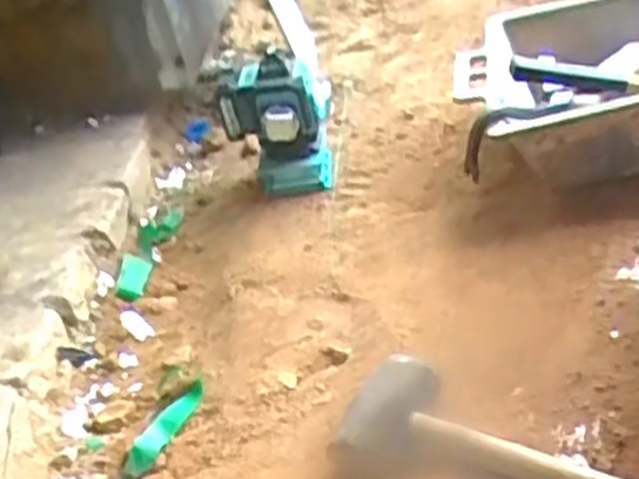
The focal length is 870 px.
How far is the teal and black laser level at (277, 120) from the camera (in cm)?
117.9
